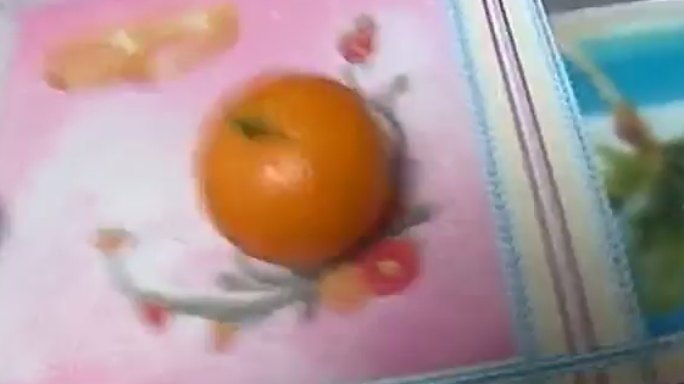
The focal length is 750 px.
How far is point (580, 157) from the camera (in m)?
0.150
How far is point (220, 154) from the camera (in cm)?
13.6
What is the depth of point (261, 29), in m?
0.184
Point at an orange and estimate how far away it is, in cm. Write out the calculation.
Location: (298, 176)
Edge pixels: (245, 89), (344, 254)
Apparent size = sqrt((344 - 245)^2 + (254 - 89)^2) = 192 px
Actual size: about 3.7 cm
Depth = focal length * actual size / apparent size = 750 * 3.7 / 192 = 14.5 cm
